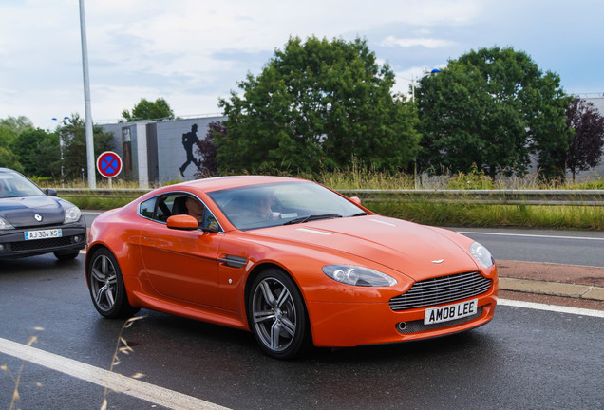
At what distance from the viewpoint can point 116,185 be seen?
84.6ft

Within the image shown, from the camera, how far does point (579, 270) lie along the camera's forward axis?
24.3 feet

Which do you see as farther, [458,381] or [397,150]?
[397,150]

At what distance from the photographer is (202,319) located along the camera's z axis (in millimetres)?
5309

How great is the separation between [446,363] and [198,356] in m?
1.79

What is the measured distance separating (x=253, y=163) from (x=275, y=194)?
41628 mm

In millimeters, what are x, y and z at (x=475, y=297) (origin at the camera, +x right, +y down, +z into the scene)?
(1209, 646, 4652)

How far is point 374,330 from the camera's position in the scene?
14.0 feet

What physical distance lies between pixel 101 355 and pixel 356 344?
199 centimetres

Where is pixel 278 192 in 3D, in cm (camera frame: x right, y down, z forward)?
(-20, -11, 580)

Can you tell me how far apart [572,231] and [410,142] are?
3632 centimetres

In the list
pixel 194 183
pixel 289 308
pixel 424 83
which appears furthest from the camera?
pixel 424 83

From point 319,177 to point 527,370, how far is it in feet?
48.5

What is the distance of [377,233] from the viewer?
4984mm

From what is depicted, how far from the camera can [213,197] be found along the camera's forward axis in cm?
563

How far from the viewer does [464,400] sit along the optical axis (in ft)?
12.2

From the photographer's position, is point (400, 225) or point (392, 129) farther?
point (392, 129)

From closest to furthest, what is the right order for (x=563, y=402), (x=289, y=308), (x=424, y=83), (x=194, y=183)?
(x=563, y=402) → (x=289, y=308) → (x=194, y=183) → (x=424, y=83)

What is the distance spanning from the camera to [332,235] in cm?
488

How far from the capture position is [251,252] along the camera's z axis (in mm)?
4832

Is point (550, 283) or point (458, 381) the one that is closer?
point (458, 381)

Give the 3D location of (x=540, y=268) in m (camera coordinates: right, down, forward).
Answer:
(2.76, 0.73, 7.72)

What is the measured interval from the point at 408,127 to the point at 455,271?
4463cm
